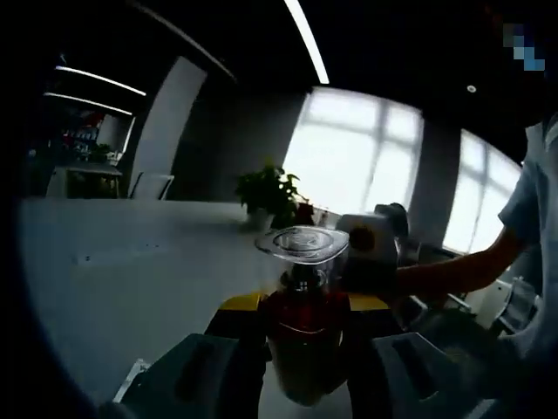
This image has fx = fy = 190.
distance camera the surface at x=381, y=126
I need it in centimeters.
Roughly 204.2 centimeters.
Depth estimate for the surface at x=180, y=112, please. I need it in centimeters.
Estimated at 191.3 centimeters.
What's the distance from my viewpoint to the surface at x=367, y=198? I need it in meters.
Approximately 2.127 meters.
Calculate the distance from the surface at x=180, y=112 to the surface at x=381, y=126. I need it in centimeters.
Around 277.6 centimeters.
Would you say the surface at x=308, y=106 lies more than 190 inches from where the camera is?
no
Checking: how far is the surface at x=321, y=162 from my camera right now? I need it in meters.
Around 2.266 meters.
